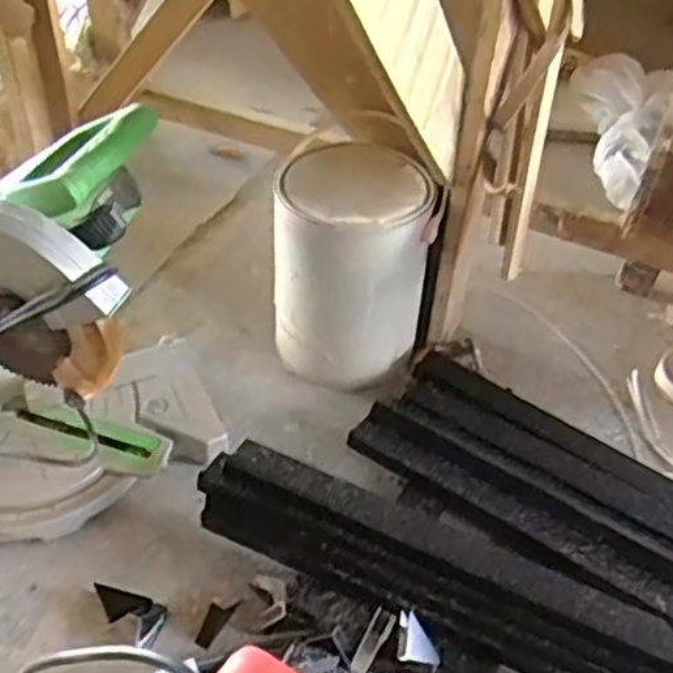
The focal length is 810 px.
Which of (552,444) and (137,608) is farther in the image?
(552,444)

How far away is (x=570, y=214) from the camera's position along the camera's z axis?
1050 mm

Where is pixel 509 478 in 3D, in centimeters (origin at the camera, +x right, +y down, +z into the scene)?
(17.4, 14.3, 81.9)

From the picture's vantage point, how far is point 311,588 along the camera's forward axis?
0.76m

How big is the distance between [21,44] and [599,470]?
0.84 m

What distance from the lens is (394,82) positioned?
24.16 inches

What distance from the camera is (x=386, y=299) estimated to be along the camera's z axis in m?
0.88

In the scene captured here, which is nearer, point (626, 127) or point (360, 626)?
point (360, 626)

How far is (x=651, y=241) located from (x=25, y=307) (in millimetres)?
752

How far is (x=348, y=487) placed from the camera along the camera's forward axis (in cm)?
76.1

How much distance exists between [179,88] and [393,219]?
0.83 meters

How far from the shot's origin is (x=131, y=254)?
1.11 metres

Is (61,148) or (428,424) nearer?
(61,148)

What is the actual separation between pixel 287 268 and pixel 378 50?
341 mm

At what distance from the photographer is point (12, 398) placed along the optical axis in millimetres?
859

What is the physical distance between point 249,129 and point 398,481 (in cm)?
60.8

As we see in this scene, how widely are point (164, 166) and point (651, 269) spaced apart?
2.420 ft

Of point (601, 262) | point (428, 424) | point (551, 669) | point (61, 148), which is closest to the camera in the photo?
point (551, 669)

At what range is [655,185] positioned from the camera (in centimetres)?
98.9

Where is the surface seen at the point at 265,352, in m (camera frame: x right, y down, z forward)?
(-0.087, 0.020, 1.002)

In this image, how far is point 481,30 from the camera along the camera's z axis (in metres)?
0.73

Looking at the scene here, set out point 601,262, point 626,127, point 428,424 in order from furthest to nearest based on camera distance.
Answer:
point 626,127 > point 601,262 > point 428,424

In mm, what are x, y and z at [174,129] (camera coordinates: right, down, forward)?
(-262, -334, 1319)
